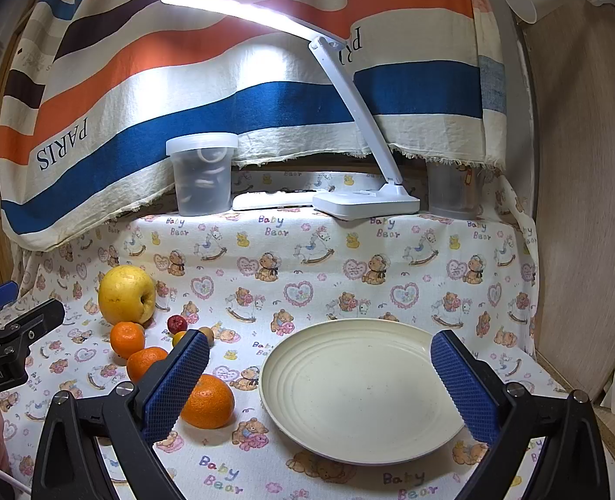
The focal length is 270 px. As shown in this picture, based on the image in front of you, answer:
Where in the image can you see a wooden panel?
(592,221)

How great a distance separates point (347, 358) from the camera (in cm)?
26.8

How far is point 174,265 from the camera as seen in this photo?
1.115 ft

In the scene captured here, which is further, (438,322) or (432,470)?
(438,322)

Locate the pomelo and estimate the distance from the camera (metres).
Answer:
(125, 293), 0.276 metres

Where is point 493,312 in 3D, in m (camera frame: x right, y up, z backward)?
(0.245, -0.083, -0.285)

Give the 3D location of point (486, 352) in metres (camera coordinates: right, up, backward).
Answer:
(0.235, -0.135, -0.277)

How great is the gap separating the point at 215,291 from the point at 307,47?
37.0cm

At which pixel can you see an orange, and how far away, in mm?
(209, 403), 169 mm

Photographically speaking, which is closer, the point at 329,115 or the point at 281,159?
the point at 281,159

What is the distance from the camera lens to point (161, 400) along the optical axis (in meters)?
0.07

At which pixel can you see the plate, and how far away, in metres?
(364, 396), 0.212 metres

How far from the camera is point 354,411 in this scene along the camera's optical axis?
196 mm

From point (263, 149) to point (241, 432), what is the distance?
1.060 ft

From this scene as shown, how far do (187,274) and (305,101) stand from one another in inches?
11.55

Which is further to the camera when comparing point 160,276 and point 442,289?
point 160,276

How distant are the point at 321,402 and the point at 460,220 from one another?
27.2cm

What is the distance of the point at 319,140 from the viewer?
382mm

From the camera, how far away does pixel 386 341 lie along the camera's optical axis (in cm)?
28.4

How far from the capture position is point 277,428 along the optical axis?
183 millimetres

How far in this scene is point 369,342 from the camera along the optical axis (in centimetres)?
28.7
